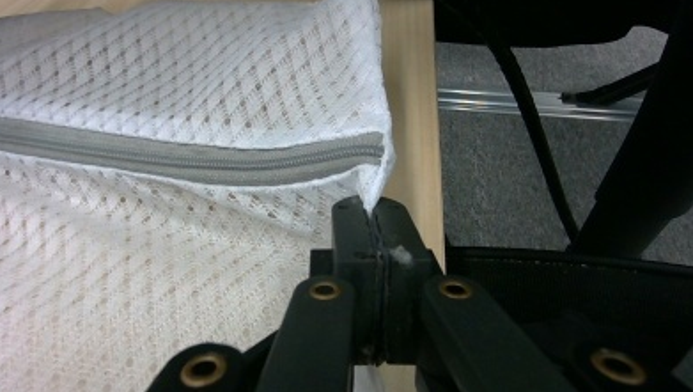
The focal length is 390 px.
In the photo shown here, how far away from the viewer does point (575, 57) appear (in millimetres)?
1424

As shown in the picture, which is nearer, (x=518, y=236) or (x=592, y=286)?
(x=592, y=286)

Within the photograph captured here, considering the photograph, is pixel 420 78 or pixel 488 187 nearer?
pixel 420 78

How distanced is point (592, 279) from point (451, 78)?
1.09m

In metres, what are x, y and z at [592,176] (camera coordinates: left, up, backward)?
(-0.694, 0.055, -1.101)

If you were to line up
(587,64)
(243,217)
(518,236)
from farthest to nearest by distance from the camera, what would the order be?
(587,64) → (518,236) → (243,217)

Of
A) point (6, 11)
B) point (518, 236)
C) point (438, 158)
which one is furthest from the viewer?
point (518, 236)

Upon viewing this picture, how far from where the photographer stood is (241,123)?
6.07 inches

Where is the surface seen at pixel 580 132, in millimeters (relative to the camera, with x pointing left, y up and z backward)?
(-718, 196, -1200)

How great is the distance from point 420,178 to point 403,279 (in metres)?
0.08

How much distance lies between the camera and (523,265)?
26.6 centimetres

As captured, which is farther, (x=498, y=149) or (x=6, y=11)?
(x=498, y=149)

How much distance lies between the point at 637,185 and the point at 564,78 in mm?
1287

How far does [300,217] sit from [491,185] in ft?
3.20

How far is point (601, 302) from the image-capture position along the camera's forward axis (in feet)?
0.84

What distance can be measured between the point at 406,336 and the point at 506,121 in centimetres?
119.8

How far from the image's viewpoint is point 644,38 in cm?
150.4

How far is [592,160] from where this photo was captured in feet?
3.73

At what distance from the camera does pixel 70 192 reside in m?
0.14

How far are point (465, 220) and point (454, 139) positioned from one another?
0.882 ft

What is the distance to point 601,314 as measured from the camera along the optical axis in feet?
0.83

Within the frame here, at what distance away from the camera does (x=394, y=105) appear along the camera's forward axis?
0.18m

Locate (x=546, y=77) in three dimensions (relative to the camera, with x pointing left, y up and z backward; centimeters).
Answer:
(-69.1, 41.1, -134.8)
